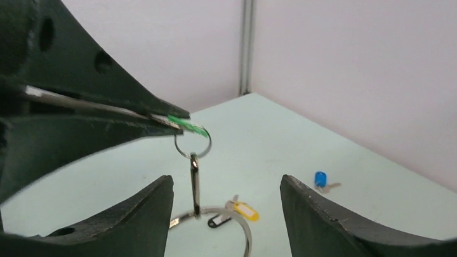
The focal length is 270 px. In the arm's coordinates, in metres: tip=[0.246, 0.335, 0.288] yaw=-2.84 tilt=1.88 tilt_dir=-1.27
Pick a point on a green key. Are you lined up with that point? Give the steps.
Green key: at (185, 124)
Where the gripper would land if lowered straight down: below the image
Gap right in the image ≈ -0.023 m
Gap up in the image ≈ 0.014 m
Image right, in the arm's axes = (cos(yaw), sin(yaw)) = (cos(-2.84), sin(-2.84)) = (-0.955, -0.297)
Image up, in the arm's axes = (-sin(yaw), cos(yaw)) = (0.297, -0.955)
Move = gap right × image right + gap up × image up = -0.023 × (-0.955, -0.297) + 0.014 × (0.297, -0.955) = (0.026, -0.007) m
Target = tip + move = (0.246, 0.335) + (0.026, -0.007) = (0.272, 0.328) m
Length of the move = √(0.026² + (-0.007)²) = 0.027 m
Lined up (within 0.02 m)? 0.027 ≥ 0.02, so no
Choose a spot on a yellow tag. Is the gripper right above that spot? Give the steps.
Yellow tag: at (245, 210)
Where the gripper would land if lowered straight down: below the image
Gap right in the image ≈ 0.029 m
Gap up in the image ≈ 0.229 m
Image right, in the arm's axes = (cos(yaw), sin(yaw)) = (cos(-2.84), sin(-2.84)) = (-0.955, -0.297)
Image up, in the arm's axes = (-sin(yaw), cos(yaw)) = (0.297, -0.955)
Move = gap right × image right + gap up × image up = 0.029 × (-0.955, -0.297) + 0.229 × (0.297, -0.955) = (0.040, -0.227) m
Target = tip + move = (0.246, 0.335) + (0.040, -0.227) = (0.286, 0.108) m
Length of the move = √(0.040² + (-0.227)²) = 0.230 m
Lined up (within 0.02 m)? 0.230 ≥ 0.02, so no
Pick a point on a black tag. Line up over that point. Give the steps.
Black tag: at (216, 220)
Where the gripper would land if lowered straight down: below the image
Gap right in the image ≈ -0.020 m
Gap up in the image ≈ 0.209 m
Image right, in the arm's axes = (cos(yaw), sin(yaw)) = (cos(-2.84), sin(-2.84)) = (-0.955, -0.297)
Image up, in the arm's axes = (-sin(yaw), cos(yaw)) = (0.297, -0.955)
Move = gap right × image right + gap up × image up = -0.020 × (-0.955, -0.297) + 0.209 × (0.297, -0.955) = (0.081, -0.194) m
Target = tip + move = (0.246, 0.335) + (0.081, -0.194) = (0.327, 0.141) m
Length of the move = √(0.081² + (-0.194)²) = 0.210 m
Lined up to begin with (within 0.02 m)? 0.210 ≥ 0.02, so no
